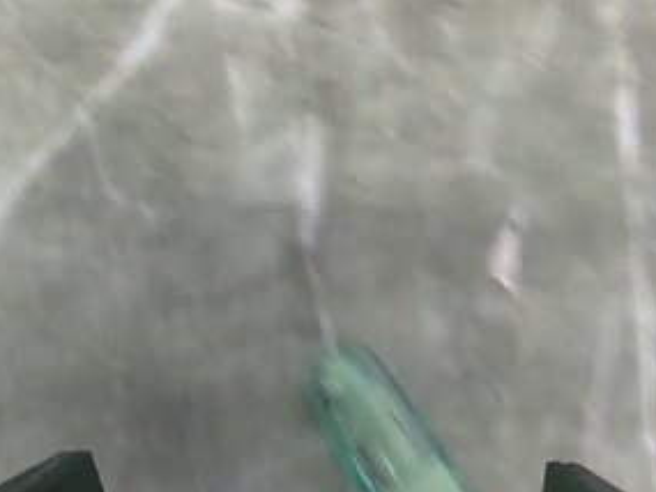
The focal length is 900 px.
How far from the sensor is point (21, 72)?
0.211 metres

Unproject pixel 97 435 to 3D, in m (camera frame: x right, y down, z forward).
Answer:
(-0.054, 0.045, 0.209)

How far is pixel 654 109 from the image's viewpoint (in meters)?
0.271

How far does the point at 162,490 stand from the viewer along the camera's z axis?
0.213m

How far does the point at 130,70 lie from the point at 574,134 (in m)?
0.124

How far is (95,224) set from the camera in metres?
0.213

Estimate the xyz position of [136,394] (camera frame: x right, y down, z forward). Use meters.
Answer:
(-0.045, 0.035, 0.213)

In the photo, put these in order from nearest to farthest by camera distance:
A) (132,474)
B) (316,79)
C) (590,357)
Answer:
(132,474) → (316,79) → (590,357)

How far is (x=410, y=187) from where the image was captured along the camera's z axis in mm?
242

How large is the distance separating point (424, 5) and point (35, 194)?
112 mm

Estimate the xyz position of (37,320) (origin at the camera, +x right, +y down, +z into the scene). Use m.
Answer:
(-0.066, 0.017, 0.207)

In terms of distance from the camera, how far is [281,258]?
228mm

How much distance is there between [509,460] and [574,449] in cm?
2.2

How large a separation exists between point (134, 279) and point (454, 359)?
0.287 feet

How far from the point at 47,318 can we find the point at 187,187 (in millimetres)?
45

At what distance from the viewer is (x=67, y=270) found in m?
0.210

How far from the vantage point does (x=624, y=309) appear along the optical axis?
0.862 ft

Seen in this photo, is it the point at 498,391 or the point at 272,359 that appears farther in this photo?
the point at 498,391

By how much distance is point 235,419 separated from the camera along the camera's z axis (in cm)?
22.0

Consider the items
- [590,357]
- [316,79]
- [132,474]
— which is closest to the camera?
[132,474]

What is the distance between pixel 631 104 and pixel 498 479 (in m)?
0.116

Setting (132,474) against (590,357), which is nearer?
(132,474)

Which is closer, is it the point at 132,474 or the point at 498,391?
the point at 132,474
